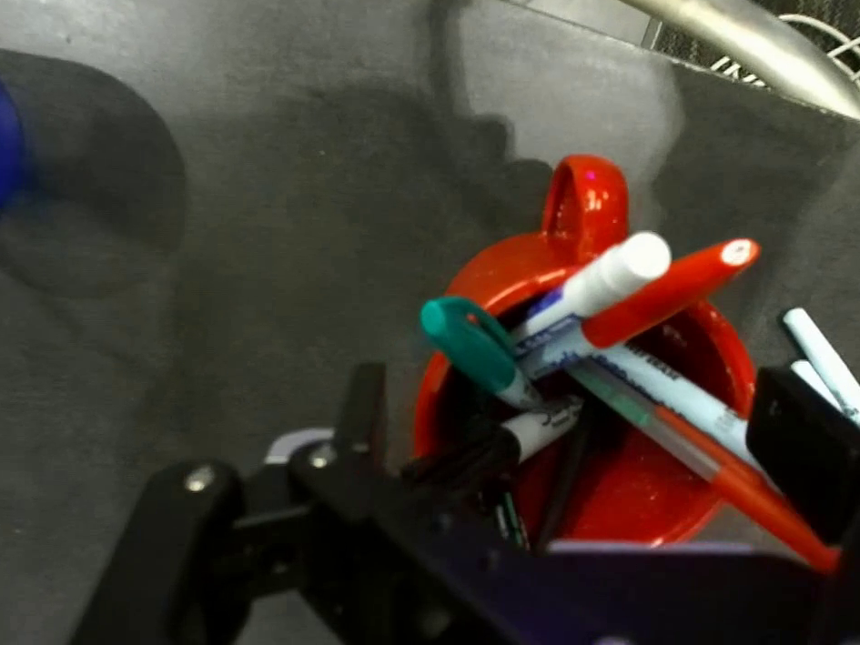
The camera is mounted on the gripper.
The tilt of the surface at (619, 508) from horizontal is 85 degrees.
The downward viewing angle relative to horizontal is 73 degrees.
